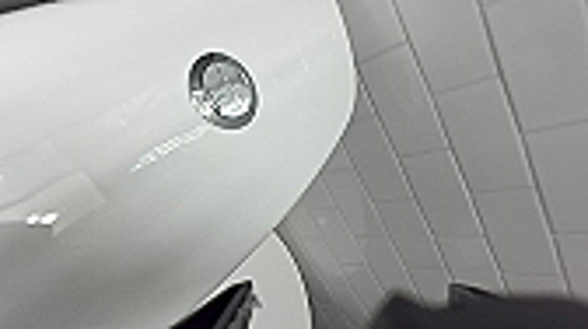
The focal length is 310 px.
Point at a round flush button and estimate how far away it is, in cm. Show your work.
Position in the image: (222, 89)
Edge pixels: (224, 54), (224, 127)
Span in the image = 127 − 54 = 73 px
True span ≈ 5.7 cm
Distance from the camera = focal length × true span ÷ span in the image = 310 × 5.7 ÷ 73 = 24.2 cm
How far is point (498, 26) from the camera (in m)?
0.322
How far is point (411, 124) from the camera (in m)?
0.431
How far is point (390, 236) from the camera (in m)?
0.568
